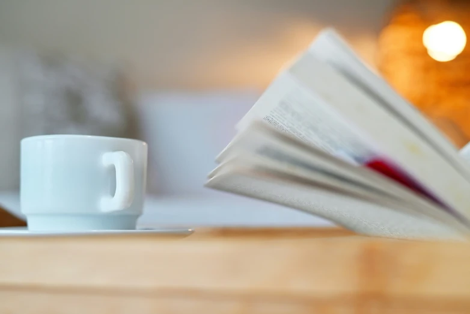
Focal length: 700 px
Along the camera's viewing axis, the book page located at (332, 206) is 39.3 cm out.
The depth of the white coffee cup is 44.2 cm.
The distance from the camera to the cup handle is 44.7 cm.
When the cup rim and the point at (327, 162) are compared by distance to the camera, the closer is the point at (327, 162).
